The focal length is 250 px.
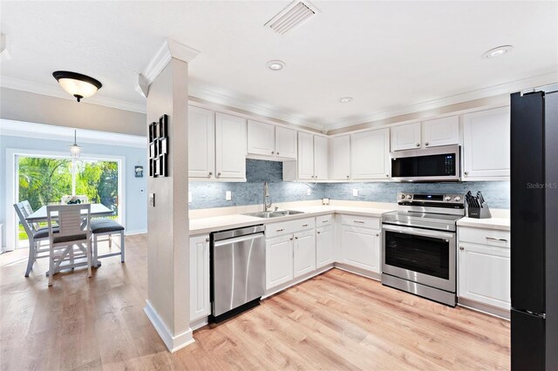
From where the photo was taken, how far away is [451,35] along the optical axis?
183 cm

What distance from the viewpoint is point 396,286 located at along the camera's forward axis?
121 inches

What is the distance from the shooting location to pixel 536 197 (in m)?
1.10

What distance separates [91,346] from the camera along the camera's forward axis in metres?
2.03

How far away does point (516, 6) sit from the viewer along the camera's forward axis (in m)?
1.54

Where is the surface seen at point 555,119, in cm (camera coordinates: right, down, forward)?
(119, -28, 107)

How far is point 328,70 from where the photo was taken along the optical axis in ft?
7.91

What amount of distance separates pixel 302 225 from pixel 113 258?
3.63 meters

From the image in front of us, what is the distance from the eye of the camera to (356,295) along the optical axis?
9.52 ft

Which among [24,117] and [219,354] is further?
[24,117]

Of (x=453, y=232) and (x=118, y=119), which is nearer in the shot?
(x=453, y=232)

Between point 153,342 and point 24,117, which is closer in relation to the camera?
point 153,342

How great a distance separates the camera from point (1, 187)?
4.79 meters

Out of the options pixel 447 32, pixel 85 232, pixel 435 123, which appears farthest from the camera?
pixel 85 232

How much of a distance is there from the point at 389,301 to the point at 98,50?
3681 mm

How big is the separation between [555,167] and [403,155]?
7.76 feet

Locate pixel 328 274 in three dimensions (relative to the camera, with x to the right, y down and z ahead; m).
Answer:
(0.71, 1.29, 3.57)

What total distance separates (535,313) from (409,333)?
127cm

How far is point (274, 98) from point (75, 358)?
314 cm

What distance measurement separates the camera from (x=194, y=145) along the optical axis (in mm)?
2535

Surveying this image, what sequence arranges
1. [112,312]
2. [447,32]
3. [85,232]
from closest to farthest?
[447,32], [112,312], [85,232]

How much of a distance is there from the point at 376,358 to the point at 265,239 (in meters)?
1.45

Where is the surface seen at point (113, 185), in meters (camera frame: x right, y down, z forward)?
(-4.20, -0.01, 6.29)
